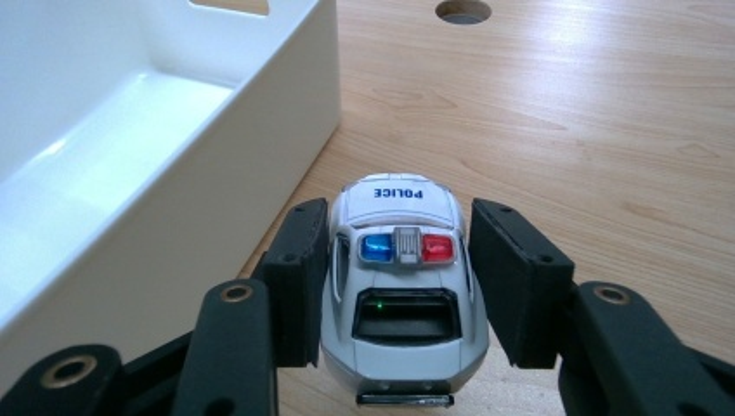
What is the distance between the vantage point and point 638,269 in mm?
182

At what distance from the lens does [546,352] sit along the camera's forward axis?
2.96 inches

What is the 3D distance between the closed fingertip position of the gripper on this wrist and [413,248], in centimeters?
3.5

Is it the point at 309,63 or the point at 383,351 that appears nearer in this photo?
the point at 383,351

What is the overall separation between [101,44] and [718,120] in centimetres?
41.9

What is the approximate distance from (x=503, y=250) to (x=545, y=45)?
0.928 feet

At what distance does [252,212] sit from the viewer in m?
0.178

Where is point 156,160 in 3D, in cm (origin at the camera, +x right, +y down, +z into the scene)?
(-13.6, -3.2, 24.3)

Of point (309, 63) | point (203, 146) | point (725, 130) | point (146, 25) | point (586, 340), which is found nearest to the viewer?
point (586, 340)

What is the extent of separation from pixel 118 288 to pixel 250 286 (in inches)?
2.75

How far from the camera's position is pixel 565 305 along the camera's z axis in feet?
0.236

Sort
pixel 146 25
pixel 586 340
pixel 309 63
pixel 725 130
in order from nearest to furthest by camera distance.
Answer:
pixel 586 340 < pixel 309 63 < pixel 725 130 < pixel 146 25

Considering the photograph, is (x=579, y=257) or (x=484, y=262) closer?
(x=484, y=262)

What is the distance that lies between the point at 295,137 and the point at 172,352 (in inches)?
5.64

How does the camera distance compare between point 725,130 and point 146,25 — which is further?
point 146,25

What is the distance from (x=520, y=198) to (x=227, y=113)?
0.159 m

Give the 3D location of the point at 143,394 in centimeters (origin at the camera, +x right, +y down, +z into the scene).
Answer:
(-3.6, 3.0, 6.1)

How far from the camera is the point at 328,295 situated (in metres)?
0.083

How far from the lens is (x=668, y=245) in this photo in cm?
18.9

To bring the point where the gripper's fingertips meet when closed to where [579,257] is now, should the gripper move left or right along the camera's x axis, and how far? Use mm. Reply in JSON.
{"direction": "right", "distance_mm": 98}

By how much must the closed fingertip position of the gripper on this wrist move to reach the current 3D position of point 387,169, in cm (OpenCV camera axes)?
(0.4, -3.3, 11.8)

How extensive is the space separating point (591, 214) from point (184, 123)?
264 millimetres

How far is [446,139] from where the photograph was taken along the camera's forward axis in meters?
0.242

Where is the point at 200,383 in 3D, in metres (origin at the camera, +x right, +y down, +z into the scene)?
(-0.022, 0.023, 0.049)

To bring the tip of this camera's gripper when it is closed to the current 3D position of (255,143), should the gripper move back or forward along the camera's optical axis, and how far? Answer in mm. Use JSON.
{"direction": "forward", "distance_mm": 45}

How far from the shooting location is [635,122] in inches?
9.53

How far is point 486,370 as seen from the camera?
0.159m
